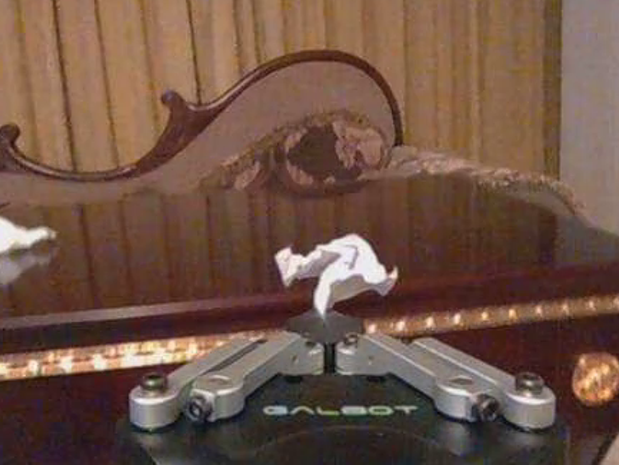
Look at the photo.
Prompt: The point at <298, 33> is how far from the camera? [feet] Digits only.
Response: 7.9

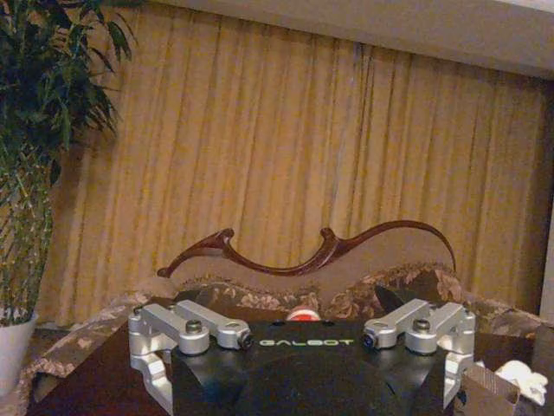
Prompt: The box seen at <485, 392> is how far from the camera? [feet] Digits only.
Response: 1.2

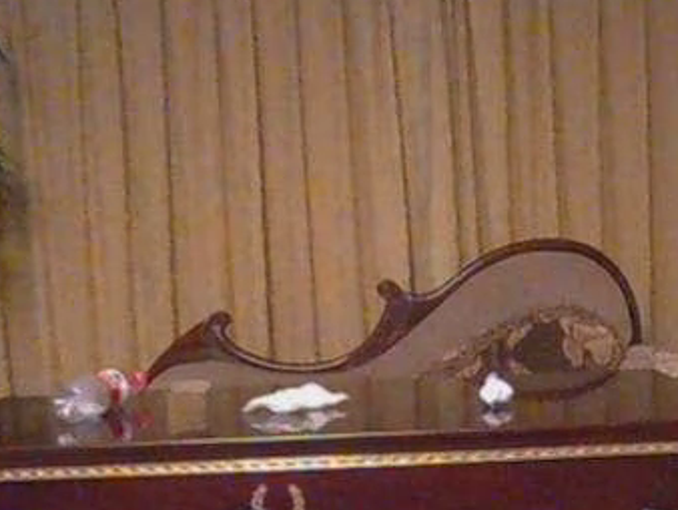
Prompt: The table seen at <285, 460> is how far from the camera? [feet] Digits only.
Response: 3.2

